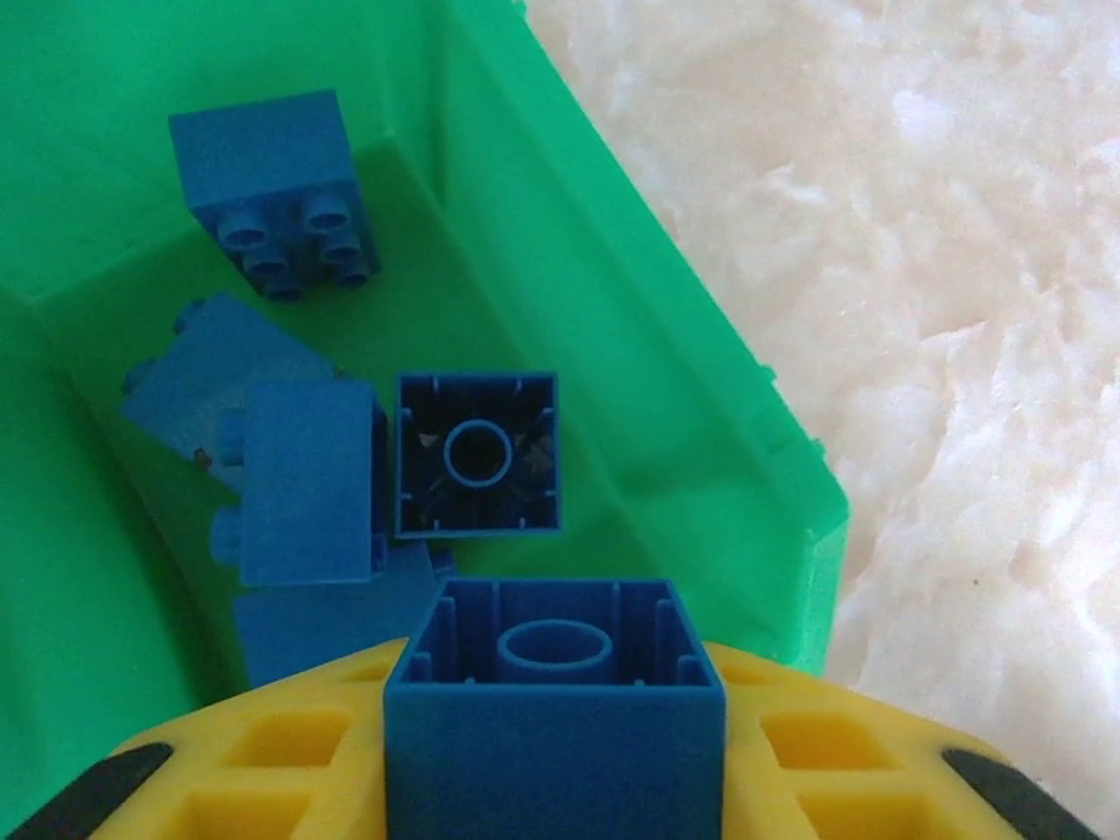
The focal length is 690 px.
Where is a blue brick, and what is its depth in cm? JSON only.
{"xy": [557, 707], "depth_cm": 6.4}
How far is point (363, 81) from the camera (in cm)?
15.8
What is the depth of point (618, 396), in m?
0.139
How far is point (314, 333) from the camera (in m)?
0.173
